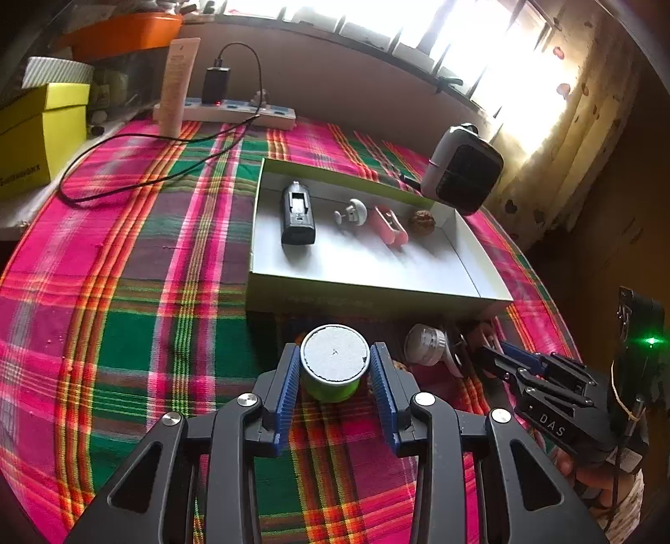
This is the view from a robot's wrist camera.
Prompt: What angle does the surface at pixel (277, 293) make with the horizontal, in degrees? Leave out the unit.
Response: 89

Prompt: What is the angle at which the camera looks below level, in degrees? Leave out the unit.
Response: 43

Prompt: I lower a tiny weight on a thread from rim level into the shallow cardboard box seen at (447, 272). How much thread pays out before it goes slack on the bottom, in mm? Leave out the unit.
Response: 36

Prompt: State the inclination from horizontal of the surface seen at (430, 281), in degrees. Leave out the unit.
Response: 1

